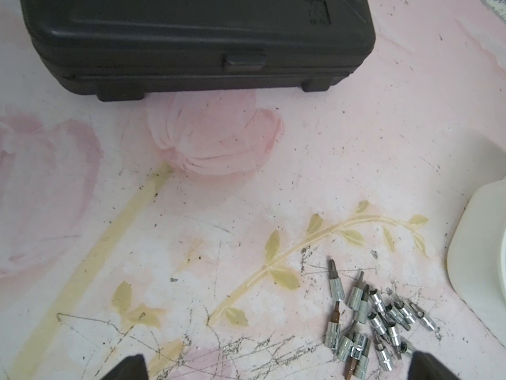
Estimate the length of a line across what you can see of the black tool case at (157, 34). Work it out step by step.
Real span ≈ 22.0 cm
Opposite edges: (30, 34), (374, 34)
Apparent span = 374 - 30 = 344 px
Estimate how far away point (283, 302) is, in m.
0.233
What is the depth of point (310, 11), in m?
0.200
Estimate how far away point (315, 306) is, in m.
0.243
